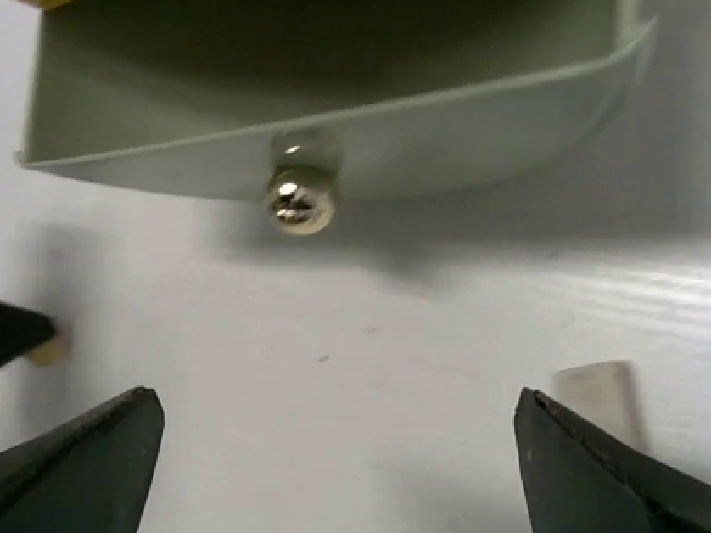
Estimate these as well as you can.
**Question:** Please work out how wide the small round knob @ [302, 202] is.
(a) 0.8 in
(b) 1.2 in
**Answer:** (a)

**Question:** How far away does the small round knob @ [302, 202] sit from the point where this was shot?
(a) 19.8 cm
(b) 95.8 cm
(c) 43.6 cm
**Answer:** (a)

